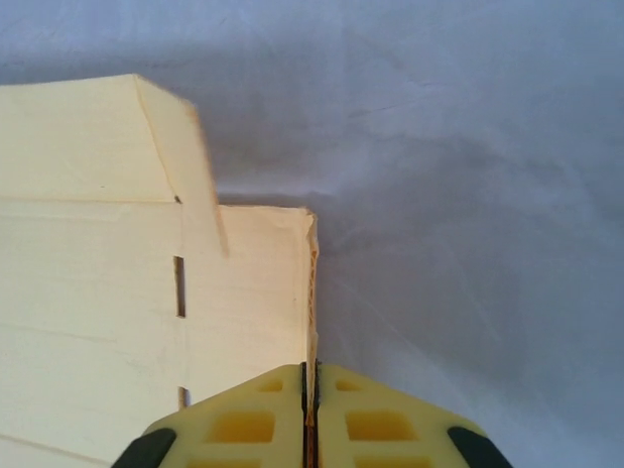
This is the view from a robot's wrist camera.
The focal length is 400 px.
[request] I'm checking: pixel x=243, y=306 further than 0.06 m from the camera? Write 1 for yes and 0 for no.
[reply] 1
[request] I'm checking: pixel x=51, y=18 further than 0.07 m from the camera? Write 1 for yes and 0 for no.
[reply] 1
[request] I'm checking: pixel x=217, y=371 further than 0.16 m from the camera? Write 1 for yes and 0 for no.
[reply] 0
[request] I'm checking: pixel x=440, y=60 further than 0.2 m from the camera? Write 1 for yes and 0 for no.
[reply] 0
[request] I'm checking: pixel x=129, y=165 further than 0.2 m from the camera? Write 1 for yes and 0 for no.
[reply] 0
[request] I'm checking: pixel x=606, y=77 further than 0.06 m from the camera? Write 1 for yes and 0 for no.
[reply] 1
